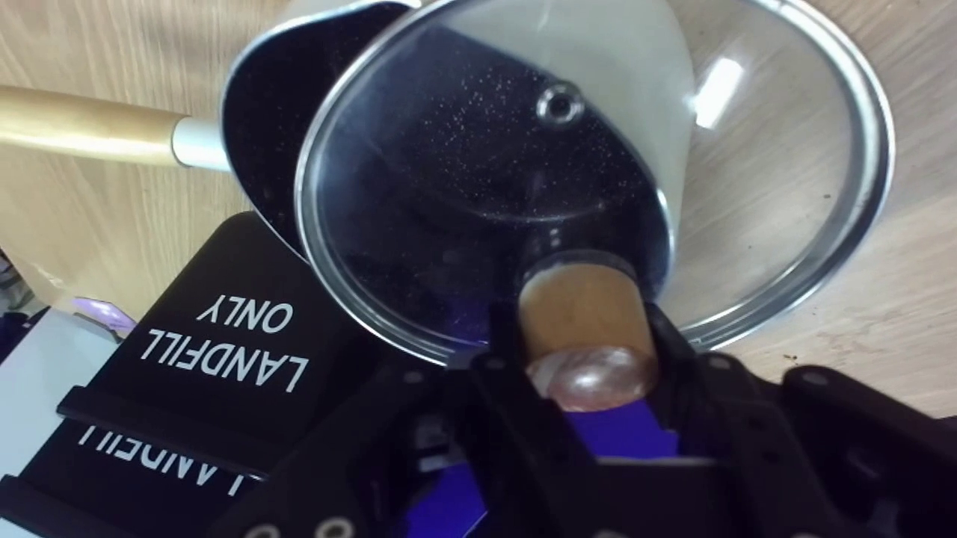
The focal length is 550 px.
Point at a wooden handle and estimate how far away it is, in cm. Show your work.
Position in the image: (90, 127)
Endpoints: (84, 156), (94, 100)
Size in pixels = sqrt((94 - 84)^2 + (156 - 100)^2) = 57 px
Physical size: about 2.5 cm
Depth = focal length * physical size / size in pixels = 550 * 2.5 / 57 = 24.1 cm
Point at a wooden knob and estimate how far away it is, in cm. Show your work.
Position in the image: (587, 311)
Endpoints: (566, 262), (603, 410)
Size in pixels = sqrt((603 - 566)^2 + (410 - 262)^2) = 153 px
Physical size: about 4.3 cm
Depth = focal length * physical size / size in pixels = 550 * 4.3 / 153 = 15.5 cm
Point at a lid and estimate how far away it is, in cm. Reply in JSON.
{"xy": [785, 186], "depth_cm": 23.1}
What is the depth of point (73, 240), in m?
0.565
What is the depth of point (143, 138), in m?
0.229
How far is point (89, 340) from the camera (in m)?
0.865
